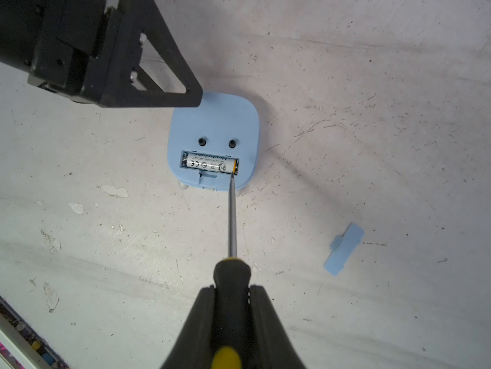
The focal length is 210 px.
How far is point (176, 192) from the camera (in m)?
0.24
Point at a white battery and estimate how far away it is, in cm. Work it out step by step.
Position in the image: (204, 162)
Edge pixels: (182, 158), (238, 167)
Apparent size = √((238 - 182)² + (167 - 158)²) = 57 px
Real size ≈ 5.5 cm
Depth = focal length · real size / apparent size = 210 · 5.5 / 57 = 20.3 cm
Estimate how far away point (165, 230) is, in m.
0.24
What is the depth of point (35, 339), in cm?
24.9
